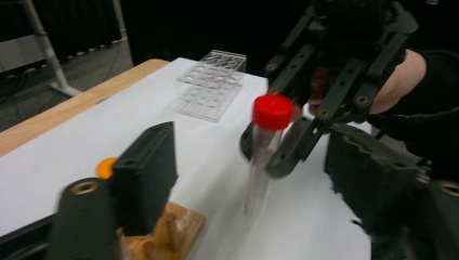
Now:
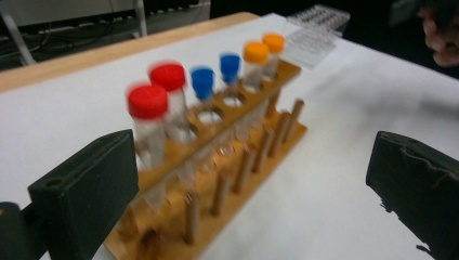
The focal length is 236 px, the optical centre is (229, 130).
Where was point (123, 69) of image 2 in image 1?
out of view
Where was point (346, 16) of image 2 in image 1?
[243, 59]
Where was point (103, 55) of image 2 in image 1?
out of view
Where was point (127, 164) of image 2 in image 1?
on the gripper
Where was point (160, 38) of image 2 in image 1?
[47, 117]
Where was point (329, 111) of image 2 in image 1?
[232, 176]
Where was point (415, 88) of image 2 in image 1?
hidden
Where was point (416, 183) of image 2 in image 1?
on the gripper
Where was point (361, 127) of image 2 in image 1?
hidden
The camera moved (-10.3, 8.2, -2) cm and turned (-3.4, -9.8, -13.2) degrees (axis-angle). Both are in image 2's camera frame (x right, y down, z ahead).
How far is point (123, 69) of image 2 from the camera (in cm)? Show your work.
In image 1: out of view, so can't triangulate
Depth by eye ≈ 37.7 cm
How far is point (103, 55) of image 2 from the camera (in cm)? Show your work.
In image 1: out of view, so can't triangulate
Depth by eye ≈ 44.5 cm
